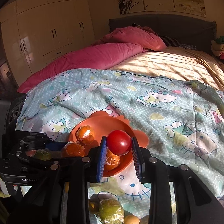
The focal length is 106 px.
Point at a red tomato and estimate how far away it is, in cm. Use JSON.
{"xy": [119, 144], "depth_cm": 10.6}
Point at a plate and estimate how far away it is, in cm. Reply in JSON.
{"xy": [103, 123], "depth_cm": 25.2}
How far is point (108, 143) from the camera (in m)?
0.112
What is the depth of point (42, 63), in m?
1.636
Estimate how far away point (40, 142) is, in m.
0.147
